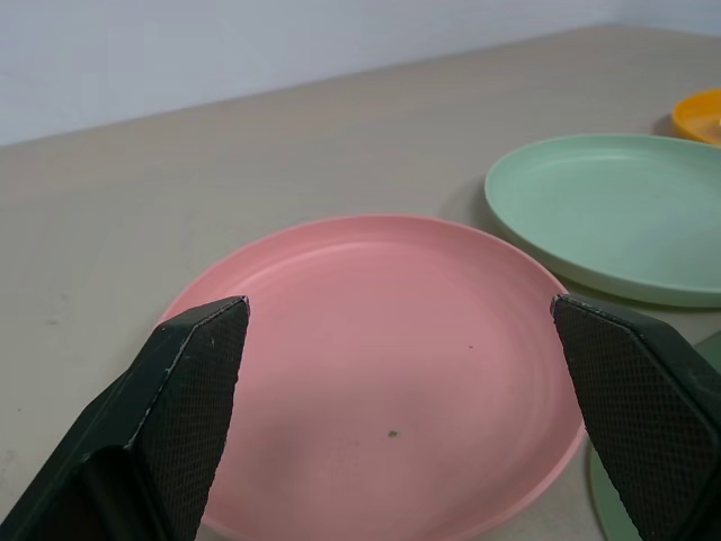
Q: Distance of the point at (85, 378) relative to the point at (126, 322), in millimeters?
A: 39 mm.
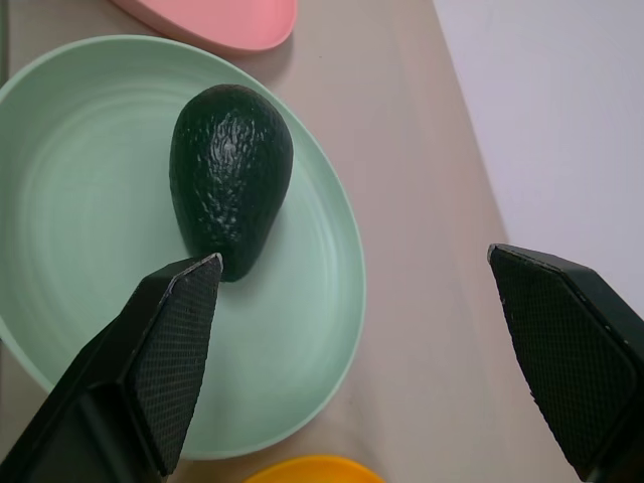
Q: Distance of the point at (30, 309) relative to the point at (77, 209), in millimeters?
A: 42 mm.
